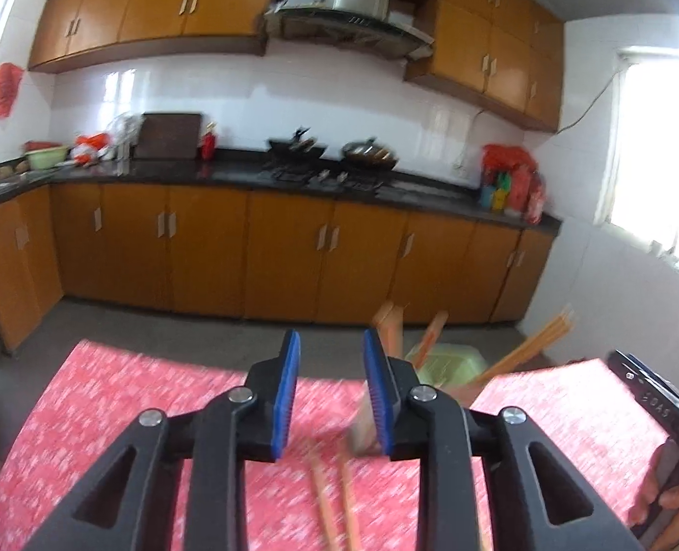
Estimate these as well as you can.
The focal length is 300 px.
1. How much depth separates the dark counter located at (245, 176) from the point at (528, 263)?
1.4 ft
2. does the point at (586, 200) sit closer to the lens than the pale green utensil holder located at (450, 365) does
Nope
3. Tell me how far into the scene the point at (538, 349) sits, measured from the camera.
0.8 ft
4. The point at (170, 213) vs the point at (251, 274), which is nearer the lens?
The point at (170, 213)
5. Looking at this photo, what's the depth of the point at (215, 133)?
5.1 ft
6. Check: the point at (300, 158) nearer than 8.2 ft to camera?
Yep
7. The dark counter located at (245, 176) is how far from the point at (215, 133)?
1.8 ft
